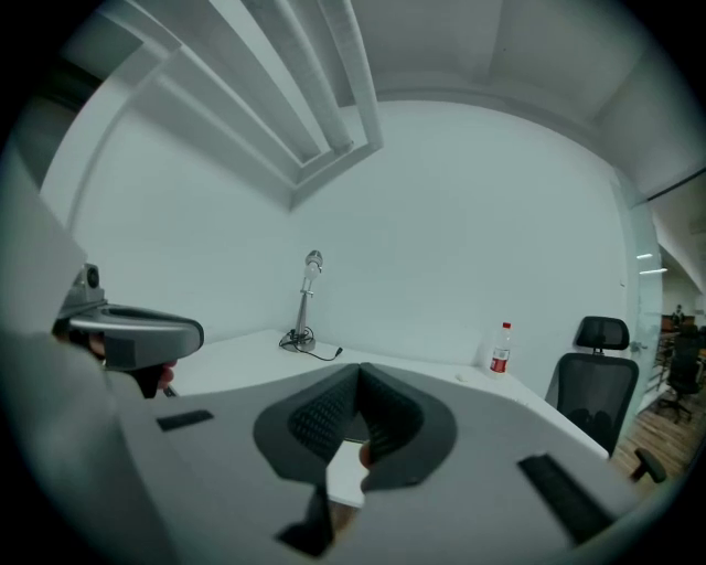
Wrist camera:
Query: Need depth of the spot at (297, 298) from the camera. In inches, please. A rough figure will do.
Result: Estimated at 35 inches.
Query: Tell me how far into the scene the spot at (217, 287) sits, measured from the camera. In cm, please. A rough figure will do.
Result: I'd say 58 centimetres.
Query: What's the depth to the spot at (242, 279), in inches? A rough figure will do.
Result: Around 27 inches.
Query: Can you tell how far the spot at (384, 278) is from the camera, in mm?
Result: The camera is 760 millimetres from the spot at (384, 278).
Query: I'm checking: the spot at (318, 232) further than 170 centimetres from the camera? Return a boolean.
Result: false
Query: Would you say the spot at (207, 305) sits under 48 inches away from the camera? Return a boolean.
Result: true
